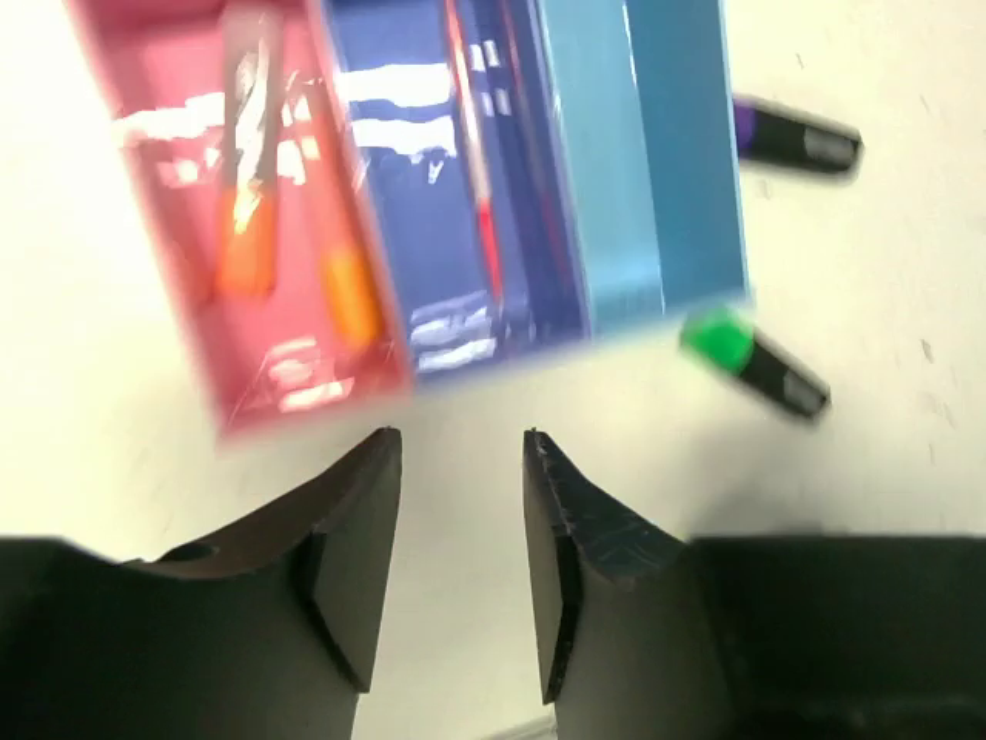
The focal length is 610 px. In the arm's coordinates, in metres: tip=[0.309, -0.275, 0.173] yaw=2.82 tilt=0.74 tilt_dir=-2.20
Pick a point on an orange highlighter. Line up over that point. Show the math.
Orange highlighter: at (251, 26)
Where the gripper would land: (408, 378)
Gap right in the image ≈ -0.054 m
Gap up in the image ≈ 0.140 m
Image right, in the arm's axes = (cos(yaw), sin(yaw)) = (cos(2.82), sin(2.82)) = (-0.949, 0.316)
Image up, in the arm's axes = (-sin(yaw), cos(yaw)) = (-0.316, -0.949)
Move = gap right × image right + gap up × image up = -0.054 × (-0.949, 0.316) + 0.140 × (-0.316, -0.949) = (0.007, -0.150) m
Target = tip + move = (0.309, -0.275) + (0.007, -0.150) = (0.316, -0.425) m
Distance to move = √(0.007² + (-0.150)²) = 0.150 m
Lined up before the move (within 0.02 m)? 0.150 ≥ 0.02, so no
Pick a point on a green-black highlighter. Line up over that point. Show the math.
Green-black highlighter: at (720, 338)
Where the gripper would land: (408, 378)
Gap right in the image ≈ 0.178 m
Gap up in the image ≈ 0.003 m
Image right, in the arm's axes = (cos(yaw), sin(yaw)) = (cos(2.82), sin(2.82)) = (-0.949, 0.316)
Image up, in the arm's axes = (-sin(yaw), cos(yaw)) = (-0.316, -0.949)
Move = gap right × image right + gap up × image up = 0.178 × (-0.949, 0.316) + 0.003 × (-0.316, -0.949) = (-0.170, 0.053) m
Target = tip + move = (0.309, -0.275) + (-0.170, 0.053) = (0.139, -0.222) m
Distance to move = √((-0.170)² + 0.053²) = 0.178 m
Lined up before the move (within 0.02 m)? 0.178 ≥ 0.02, so no
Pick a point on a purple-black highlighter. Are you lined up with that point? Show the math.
Purple-black highlighter: at (786, 137)
Where the gripper would land: (408, 378)
Gap right in the image ≈ 0.208 m
Gap up in the image ≈ 0.108 m
Image right, in the arm's axes = (cos(yaw), sin(yaw)) = (cos(2.82), sin(2.82)) = (-0.949, 0.316)
Image up, in the arm's axes = (-sin(yaw), cos(yaw)) = (-0.316, -0.949)
Move = gap right × image right + gap up × image up = 0.208 × (-0.949, 0.316) + 0.108 × (-0.316, -0.949) = (-0.232, -0.037) m
Target = tip + move = (0.309, -0.275) + (-0.232, -0.037) = (0.077, -0.312) m
Distance to move = √((-0.232)² + (-0.037)²) = 0.235 m
Lined up (within 0.02 m)? 0.235 ≥ 0.02, so no
